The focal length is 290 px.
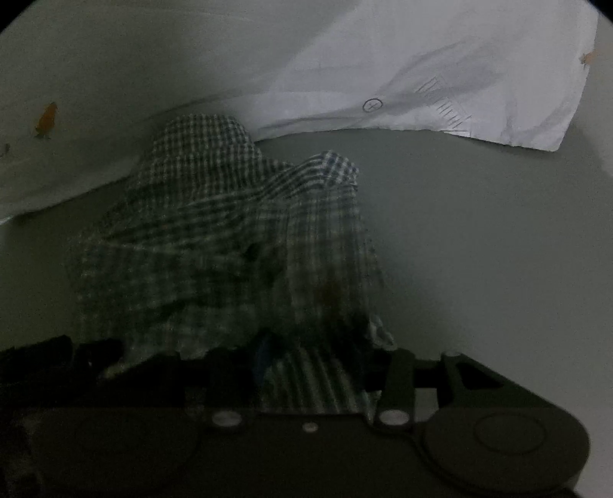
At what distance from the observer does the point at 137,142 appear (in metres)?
0.305

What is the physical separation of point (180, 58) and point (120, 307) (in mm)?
275

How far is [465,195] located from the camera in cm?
28.4

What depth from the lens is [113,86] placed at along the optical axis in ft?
0.747

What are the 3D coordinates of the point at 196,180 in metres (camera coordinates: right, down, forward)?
(-0.121, -0.088, 0.271)

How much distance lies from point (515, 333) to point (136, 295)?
0.916 ft

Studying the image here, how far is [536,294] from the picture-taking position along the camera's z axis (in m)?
0.203

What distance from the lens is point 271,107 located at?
1.047ft

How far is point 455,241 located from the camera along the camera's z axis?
0.799 feet

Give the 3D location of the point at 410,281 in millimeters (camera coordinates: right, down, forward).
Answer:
(79, 14, 219)

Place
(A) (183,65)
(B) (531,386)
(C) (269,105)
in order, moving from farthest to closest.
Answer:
1. (C) (269,105)
2. (A) (183,65)
3. (B) (531,386)

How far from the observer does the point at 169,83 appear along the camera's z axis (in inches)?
10.06

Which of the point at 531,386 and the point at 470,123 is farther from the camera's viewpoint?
the point at 470,123

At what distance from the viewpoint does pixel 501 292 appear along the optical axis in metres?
0.208

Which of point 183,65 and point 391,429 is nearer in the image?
point 391,429

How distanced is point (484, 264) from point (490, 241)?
1.38 inches

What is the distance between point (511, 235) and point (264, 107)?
32.7 centimetres

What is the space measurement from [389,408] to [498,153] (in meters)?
0.446

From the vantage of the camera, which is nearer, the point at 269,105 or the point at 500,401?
the point at 500,401

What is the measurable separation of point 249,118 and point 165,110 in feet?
0.367

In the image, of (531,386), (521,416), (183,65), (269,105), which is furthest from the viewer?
(269,105)

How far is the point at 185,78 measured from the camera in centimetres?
25.8

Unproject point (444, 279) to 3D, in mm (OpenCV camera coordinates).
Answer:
(110, 12, 219)
